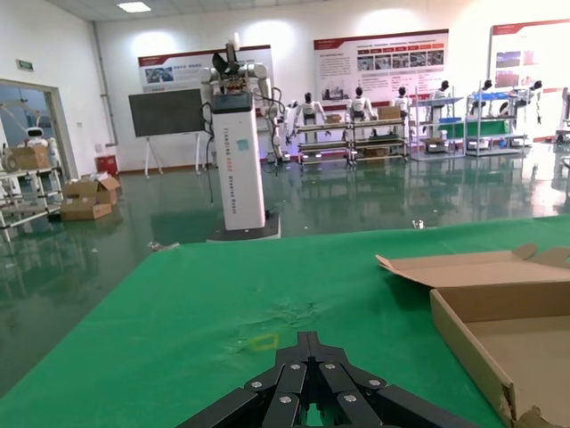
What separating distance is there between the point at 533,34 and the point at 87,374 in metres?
7.869

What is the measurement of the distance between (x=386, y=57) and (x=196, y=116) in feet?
11.881

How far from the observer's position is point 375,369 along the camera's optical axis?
433mm

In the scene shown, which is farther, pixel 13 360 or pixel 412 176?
pixel 412 176

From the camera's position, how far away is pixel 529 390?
37.2 cm

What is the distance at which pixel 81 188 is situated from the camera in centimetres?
465.2

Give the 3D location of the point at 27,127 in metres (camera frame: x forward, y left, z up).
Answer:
(5.361, 3.963, 1.307)

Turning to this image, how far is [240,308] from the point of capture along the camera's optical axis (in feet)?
1.959

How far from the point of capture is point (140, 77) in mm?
6507

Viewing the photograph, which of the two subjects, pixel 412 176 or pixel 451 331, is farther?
pixel 412 176

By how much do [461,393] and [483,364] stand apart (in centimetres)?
5.6

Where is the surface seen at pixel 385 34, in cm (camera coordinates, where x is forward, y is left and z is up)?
(617.9, -182.8, 316.7)

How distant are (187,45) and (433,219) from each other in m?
5.402

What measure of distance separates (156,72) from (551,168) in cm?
654.0

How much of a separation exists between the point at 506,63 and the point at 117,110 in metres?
7.219

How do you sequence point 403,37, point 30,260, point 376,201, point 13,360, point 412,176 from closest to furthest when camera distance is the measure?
point 13,360
point 30,260
point 376,201
point 412,176
point 403,37

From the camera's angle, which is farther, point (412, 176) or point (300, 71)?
point (300, 71)

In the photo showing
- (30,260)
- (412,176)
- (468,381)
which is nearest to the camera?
(468,381)

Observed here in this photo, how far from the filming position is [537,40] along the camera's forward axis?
19.583ft

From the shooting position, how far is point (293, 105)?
6.031 m

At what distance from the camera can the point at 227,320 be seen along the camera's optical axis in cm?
56.7

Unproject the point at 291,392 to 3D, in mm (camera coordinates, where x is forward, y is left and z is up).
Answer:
(125, -3, -65)

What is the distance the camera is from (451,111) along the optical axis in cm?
601.6
